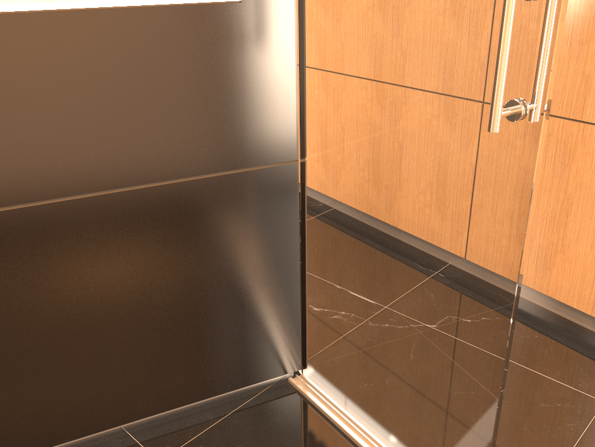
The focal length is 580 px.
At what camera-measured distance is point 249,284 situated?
2.08 m

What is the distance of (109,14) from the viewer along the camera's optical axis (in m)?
1.56

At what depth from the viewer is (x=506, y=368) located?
1.47 metres

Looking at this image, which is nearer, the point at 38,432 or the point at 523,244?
the point at 523,244

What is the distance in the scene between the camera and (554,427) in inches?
83.2

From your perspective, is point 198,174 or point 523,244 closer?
point 523,244

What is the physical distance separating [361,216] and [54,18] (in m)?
1.01

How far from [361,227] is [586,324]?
4.92 feet

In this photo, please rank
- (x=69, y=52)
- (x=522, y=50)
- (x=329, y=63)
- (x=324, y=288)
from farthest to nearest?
1. (x=324, y=288)
2. (x=329, y=63)
3. (x=69, y=52)
4. (x=522, y=50)

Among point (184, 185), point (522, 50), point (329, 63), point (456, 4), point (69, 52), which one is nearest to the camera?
point (522, 50)

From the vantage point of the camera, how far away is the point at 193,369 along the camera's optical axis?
2.11 metres

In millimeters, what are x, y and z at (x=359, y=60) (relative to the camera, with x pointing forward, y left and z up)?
(1608, -170, 450)

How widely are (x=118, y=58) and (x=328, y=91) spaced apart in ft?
2.01

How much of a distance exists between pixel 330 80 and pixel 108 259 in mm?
881

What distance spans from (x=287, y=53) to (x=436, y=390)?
112 centimetres

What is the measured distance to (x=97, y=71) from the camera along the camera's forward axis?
1.60m

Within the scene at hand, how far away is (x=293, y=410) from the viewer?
2205mm

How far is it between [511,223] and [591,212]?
1.35 meters

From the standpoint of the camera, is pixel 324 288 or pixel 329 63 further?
pixel 324 288

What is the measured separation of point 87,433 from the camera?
2.02m

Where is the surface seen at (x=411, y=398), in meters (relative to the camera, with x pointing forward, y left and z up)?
(1.80, -0.35, -0.54)

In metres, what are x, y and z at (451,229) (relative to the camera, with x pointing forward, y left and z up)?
(1.49, -0.39, -0.01)

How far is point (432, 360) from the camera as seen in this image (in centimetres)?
167
